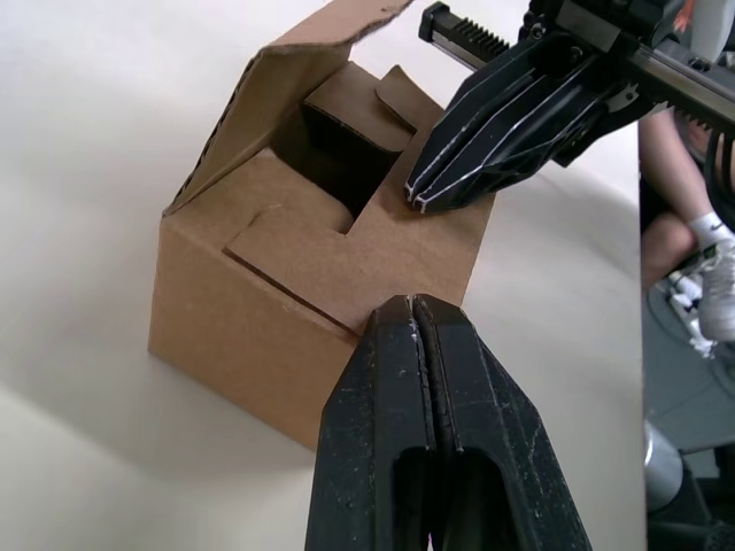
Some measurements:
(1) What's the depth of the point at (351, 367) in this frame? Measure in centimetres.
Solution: Around 7.6 cm.
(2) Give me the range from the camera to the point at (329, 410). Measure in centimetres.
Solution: About 6.5 cm from the camera.
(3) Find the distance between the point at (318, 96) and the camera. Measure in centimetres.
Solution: That's 13.9 cm.
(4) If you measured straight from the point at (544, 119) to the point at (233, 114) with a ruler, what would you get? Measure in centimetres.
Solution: Just about 8.4 cm.
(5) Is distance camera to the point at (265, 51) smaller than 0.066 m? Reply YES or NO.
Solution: NO.
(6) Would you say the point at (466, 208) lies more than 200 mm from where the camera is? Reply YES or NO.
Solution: NO.
